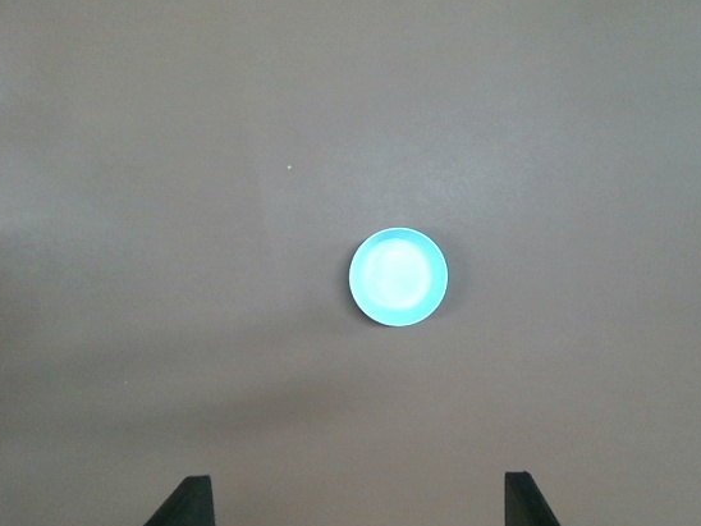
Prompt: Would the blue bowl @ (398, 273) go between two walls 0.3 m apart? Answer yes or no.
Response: yes

